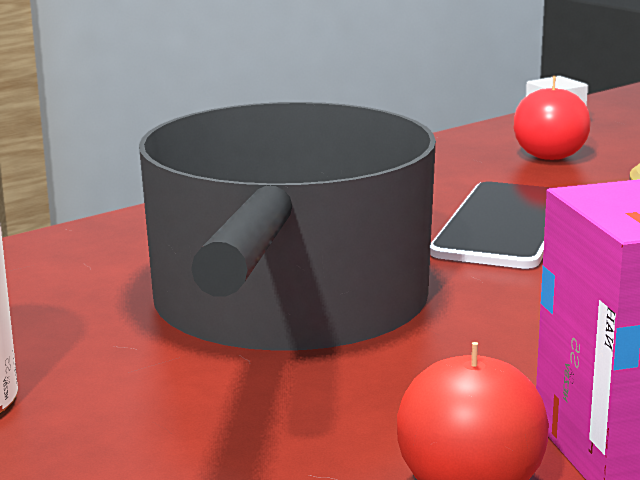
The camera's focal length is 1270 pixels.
Question: The spot at [433, 40] is it farther from camera than the phone @ [496, 227]?
a: No
b: Yes
Answer: b

Question: Depth reading at the pot @ [325, 242]?
a: 97.7 centimetres
b: 66.9 centimetres
c: 208.3 centimetres
d: 142.6 centimetres
Answer: b

Question: Give me the range from the camera to the spot at [98, 134].
a: 302.1 centimetres
b: 558.4 centimetres
Answer: a

